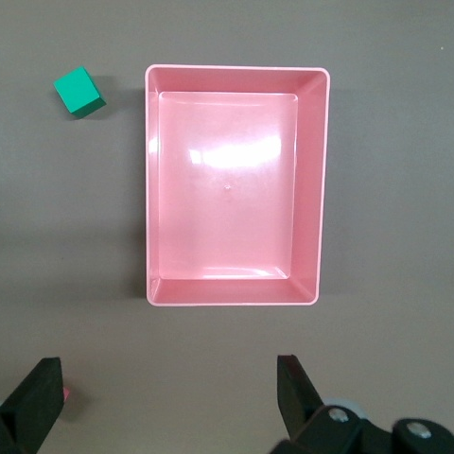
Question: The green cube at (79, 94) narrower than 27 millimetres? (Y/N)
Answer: N

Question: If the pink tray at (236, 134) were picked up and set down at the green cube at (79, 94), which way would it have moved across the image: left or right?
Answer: left

